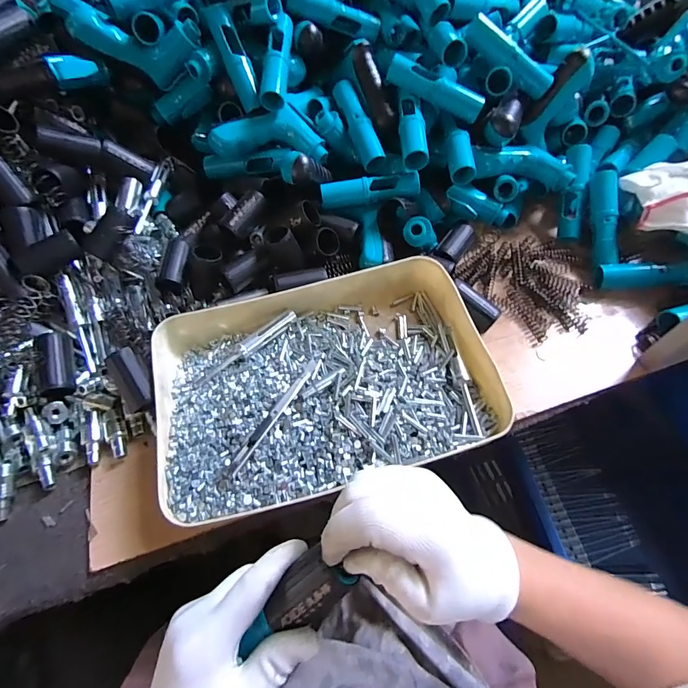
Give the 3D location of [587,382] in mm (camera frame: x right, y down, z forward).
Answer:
(264, 42, 429)

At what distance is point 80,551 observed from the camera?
363 mm

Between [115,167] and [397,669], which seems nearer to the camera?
[397,669]

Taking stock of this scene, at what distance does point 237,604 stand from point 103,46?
0.593 meters

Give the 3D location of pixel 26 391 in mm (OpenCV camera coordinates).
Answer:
(-325, 49, 405)

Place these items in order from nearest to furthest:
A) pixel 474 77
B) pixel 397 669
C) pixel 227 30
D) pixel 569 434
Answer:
pixel 397 669, pixel 227 30, pixel 474 77, pixel 569 434

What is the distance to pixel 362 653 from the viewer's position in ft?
1.451

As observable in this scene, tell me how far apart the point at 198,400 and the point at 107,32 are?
0.439 metres

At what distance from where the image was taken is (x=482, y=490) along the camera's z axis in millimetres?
695

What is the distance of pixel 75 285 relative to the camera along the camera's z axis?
46.2 cm

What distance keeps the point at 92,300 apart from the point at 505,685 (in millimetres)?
613

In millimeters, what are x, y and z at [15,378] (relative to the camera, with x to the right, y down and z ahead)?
(-337, 35, 405)

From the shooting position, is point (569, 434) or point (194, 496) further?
point (569, 434)

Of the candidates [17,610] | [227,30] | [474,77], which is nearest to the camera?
[17,610]

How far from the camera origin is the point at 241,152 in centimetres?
49.4

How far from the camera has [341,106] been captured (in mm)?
509

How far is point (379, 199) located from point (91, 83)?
0.382m

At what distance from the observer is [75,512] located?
38.4 cm

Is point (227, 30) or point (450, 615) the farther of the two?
point (227, 30)

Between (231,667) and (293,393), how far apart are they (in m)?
0.215

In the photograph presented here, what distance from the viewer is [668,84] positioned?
0.514m

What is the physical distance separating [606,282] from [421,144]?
0.276m

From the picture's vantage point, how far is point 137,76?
0.508 metres
